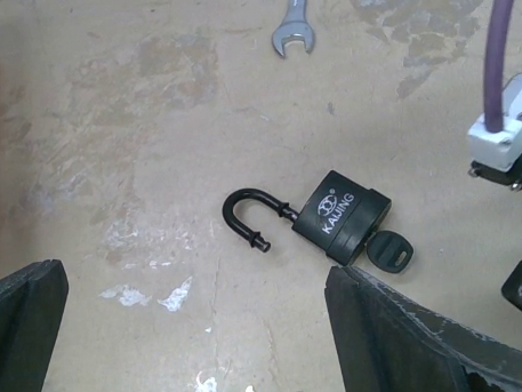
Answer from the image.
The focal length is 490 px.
### To line up with the padlock near (343,213), should the gripper slide right or left?
right

### Which way — left or right — should the gripper slide to line up with the wrench near (296,30)?
right

### Image question: is the wrench near (296,30) up or down from the padlock near (343,213)?
up

